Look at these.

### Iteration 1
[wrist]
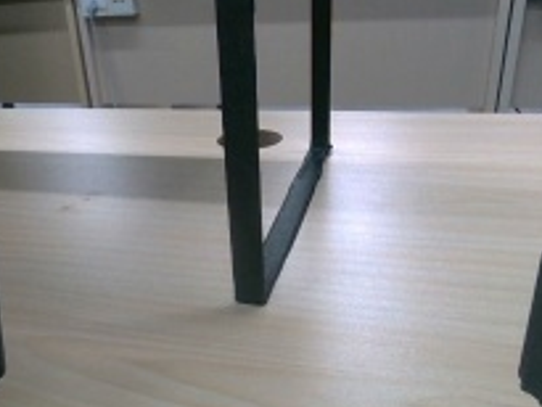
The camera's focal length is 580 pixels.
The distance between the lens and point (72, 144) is 531 millimetres.
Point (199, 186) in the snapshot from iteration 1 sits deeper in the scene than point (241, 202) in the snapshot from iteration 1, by 172 millimetres.
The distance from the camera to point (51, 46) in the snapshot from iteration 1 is 1712 millimetres.

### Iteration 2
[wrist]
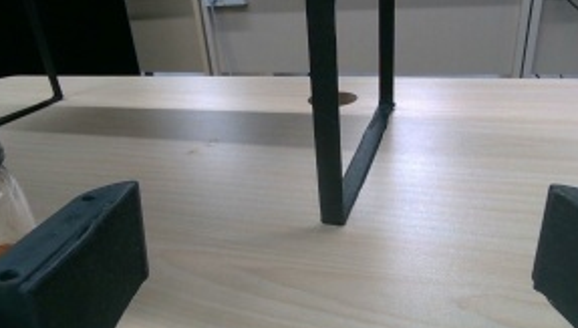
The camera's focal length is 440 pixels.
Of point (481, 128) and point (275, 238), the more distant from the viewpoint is point (481, 128).
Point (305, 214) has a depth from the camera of 287 millimetres.
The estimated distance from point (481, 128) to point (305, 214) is 208 millimetres.

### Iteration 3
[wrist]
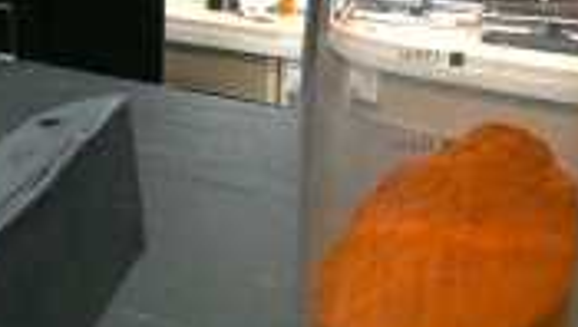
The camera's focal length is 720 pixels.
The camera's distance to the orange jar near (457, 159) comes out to 119 millimetres.
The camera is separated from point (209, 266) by 206 millimetres.
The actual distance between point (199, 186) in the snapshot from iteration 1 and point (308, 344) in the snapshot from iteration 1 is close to 207 millimetres.
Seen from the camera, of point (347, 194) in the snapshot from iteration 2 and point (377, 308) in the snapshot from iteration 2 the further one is point (347, 194) in the snapshot from iteration 2.
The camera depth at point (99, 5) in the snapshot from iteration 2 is 1494 millimetres.
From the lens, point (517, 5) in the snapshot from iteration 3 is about 112 millimetres away.
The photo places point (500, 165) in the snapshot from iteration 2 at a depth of 324 millimetres.
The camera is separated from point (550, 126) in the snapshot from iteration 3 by 119 millimetres.
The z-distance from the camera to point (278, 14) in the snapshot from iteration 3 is 1873 millimetres.
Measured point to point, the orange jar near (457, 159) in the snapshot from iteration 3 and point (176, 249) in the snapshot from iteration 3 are 116 millimetres apart.
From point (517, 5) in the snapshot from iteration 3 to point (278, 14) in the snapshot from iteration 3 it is 1799 millimetres.
